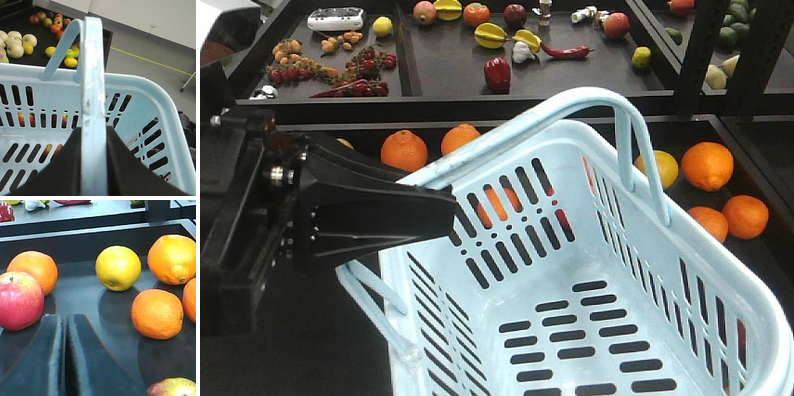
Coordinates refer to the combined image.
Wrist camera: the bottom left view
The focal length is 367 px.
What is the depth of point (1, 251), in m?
0.834
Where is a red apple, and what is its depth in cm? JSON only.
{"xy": [15, 299], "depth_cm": 57.7}
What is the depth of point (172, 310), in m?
0.522
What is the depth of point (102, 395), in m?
0.073
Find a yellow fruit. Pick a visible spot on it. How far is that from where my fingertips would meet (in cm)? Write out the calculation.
Where the fingertips would meet: pixel (62, 344), depth ≈ 12.0 cm
Yellow fruit: pixel (118, 267), depth ≈ 65.9 cm
Forward = object depth - fingertip depth = 65.9 - 12.0 = 53.9 cm
Right of the fingertips ≈ 10.1 cm
Down from the fingertips ≈ -0.4 cm
Distance = sqrt(forward^2 + right^2 + down^2) = sqrt(53.9^2 + 10.1^2 + (-0.4)^2) = 54.8 cm
